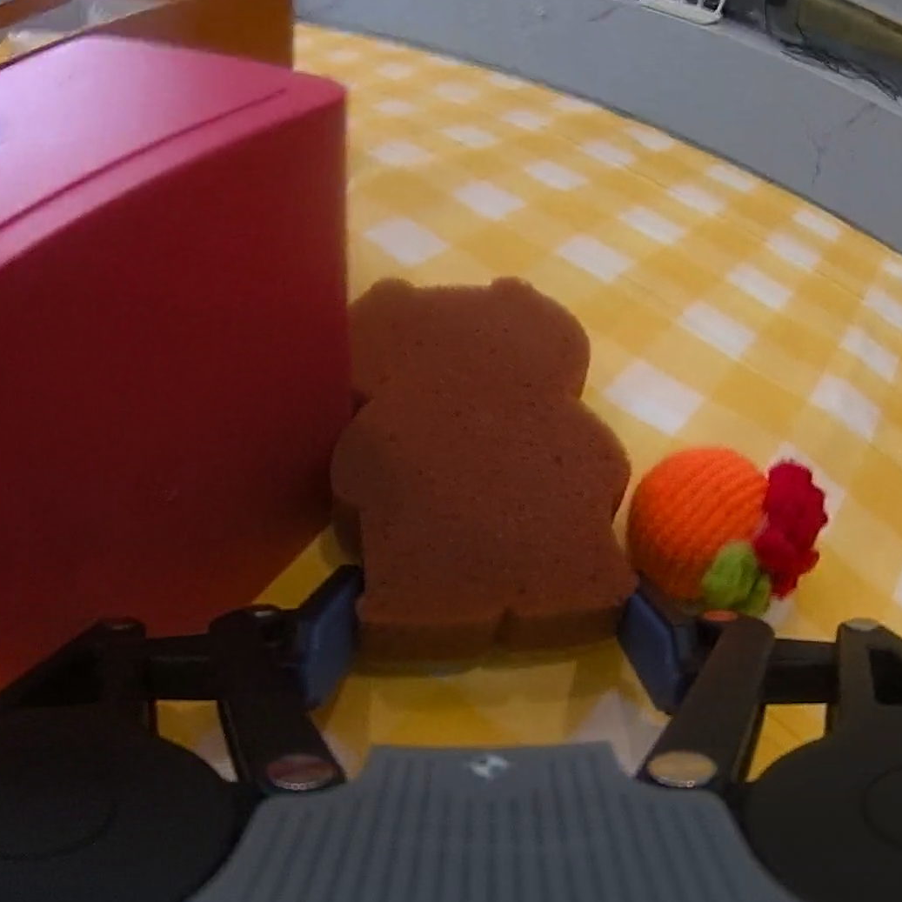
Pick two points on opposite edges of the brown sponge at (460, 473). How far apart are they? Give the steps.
Real span ≈ 6.1 cm
Edge pixels: (330, 477), (630, 469)
Span in the image = √((630 - 330)² + (477 - 469)²) = 300 px
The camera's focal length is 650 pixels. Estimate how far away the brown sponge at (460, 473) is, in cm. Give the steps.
Distance from the camera = focal length × real span / span in the image = 650 × 6.1 / 300 = 13.2 cm
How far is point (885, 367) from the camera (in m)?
0.258
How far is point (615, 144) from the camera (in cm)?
37.4
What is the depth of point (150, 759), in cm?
5.6
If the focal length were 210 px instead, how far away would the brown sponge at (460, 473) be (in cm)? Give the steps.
Distance from the camera = focal length × real span / span in the image = 210 × 6.1 / 300 = 4.3 cm
